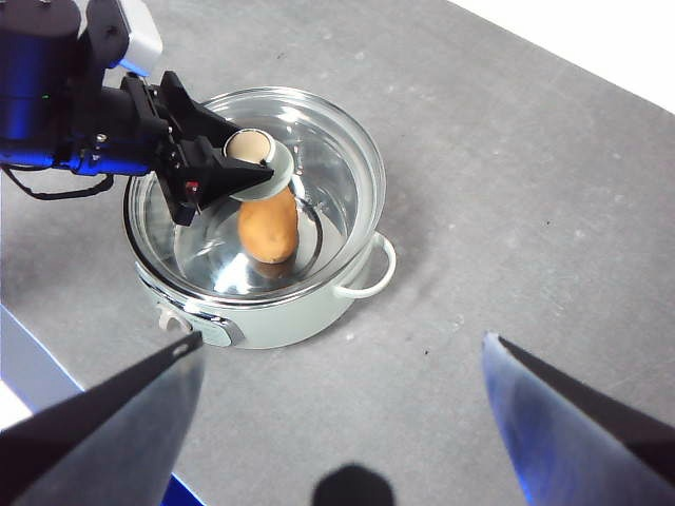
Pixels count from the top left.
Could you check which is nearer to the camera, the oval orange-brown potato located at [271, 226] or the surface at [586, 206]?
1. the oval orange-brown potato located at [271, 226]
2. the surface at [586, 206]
1
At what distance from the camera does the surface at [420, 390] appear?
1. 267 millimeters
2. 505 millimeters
2
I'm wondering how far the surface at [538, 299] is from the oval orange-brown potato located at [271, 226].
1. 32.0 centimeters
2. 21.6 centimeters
1
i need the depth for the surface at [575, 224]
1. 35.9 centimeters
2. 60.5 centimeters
2
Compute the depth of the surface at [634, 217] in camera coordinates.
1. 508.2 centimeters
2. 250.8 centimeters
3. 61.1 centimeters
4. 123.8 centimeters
3
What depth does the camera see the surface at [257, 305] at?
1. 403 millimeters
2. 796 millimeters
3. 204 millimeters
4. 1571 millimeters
1
